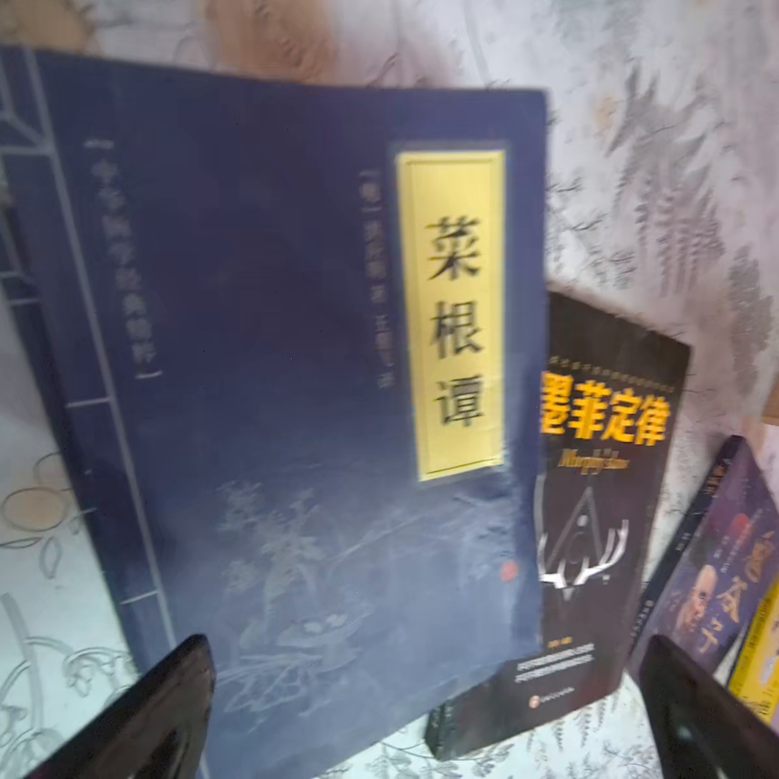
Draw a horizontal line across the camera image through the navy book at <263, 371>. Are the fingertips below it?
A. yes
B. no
A
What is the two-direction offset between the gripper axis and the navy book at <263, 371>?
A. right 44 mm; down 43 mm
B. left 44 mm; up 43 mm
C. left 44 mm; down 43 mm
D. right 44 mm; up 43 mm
B
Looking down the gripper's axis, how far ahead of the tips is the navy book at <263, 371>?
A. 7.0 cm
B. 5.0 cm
B
